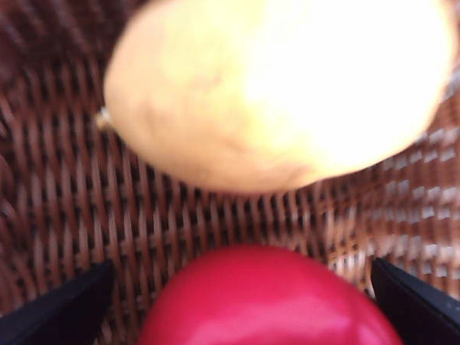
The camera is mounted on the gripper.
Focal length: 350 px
Operator: Looking at this photo, what's the depth of the red tomato?
Robot: 3.1 inches.
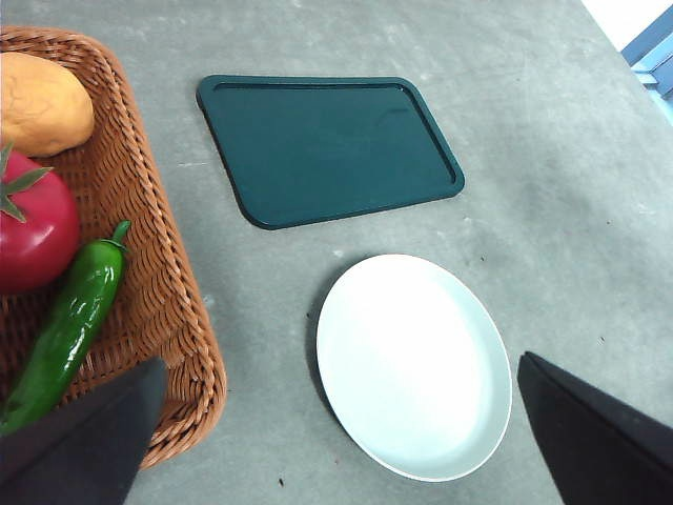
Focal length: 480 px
Operator: Looking at this photo, what's the depth of the red tomato?
Robot: 10.3 inches.
